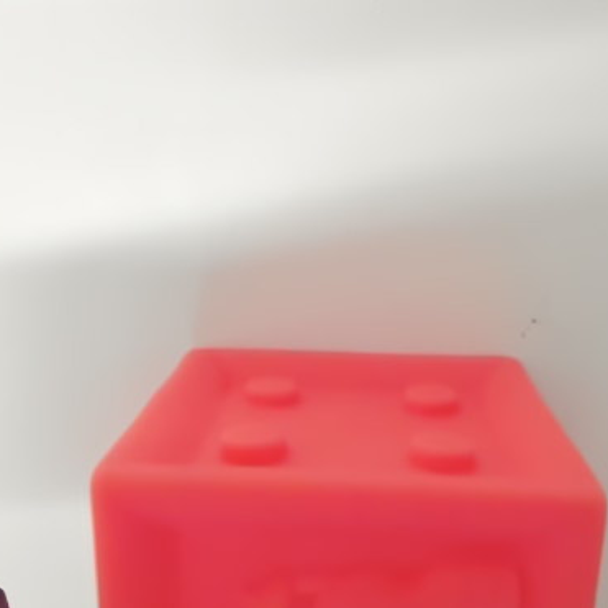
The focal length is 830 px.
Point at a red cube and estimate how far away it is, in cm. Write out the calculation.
Pixel: (349, 544)
Endpoints: (99, 568), (597, 568)
Size in the image = 597 - 99 = 498 px
Real size ~ 5.4 cm
Distance from the camera = focal length * real size / size in the image = 830 * 5.4 / 498 = 9.0 cm
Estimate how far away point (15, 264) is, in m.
0.13
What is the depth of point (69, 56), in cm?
12.2
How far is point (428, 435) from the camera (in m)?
0.10
